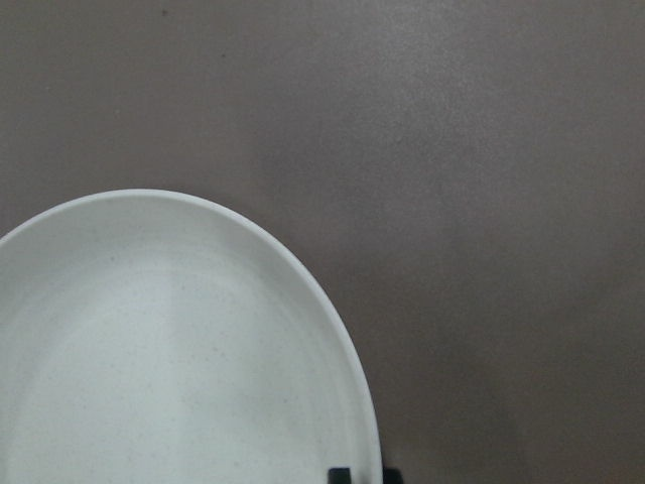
Along the camera's viewing axis, the point at (x=529, y=291) is 16.5cm out.
In this image, the depth of the point at (x=549, y=326) is roughly 16.1cm.
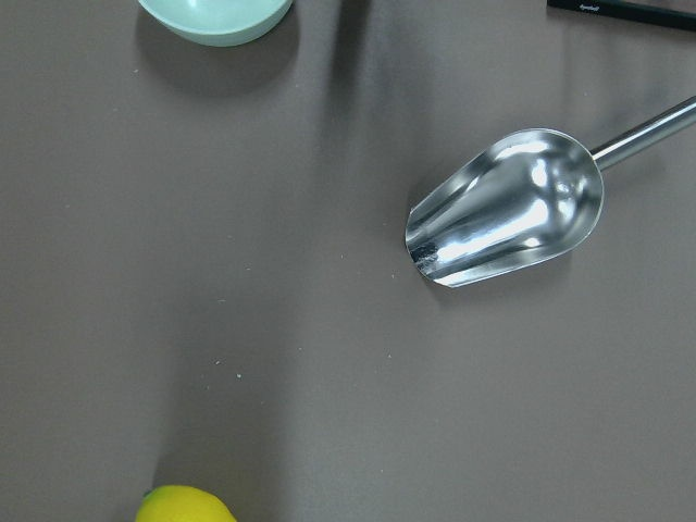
Along the camera's viewing axis, the point at (x=363, y=475) is 38.7cm out.
In this image, the depth of the point at (x=222, y=58) is roughly 41.4cm.
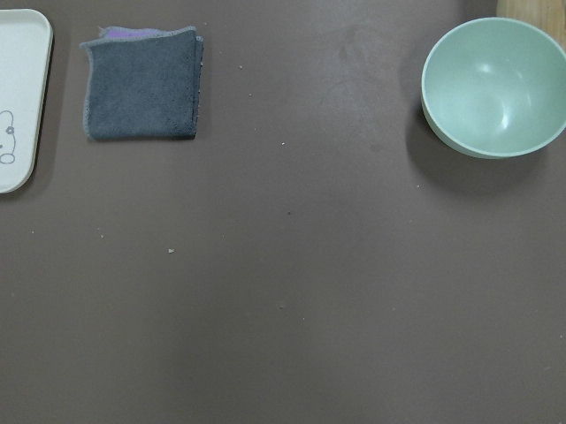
Along the camera's viewing axis, the point at (x=499, y=298) is 38.5cm out.
In this image, the depth of the point at (x=357, y=362) is roughly 38.7cm.
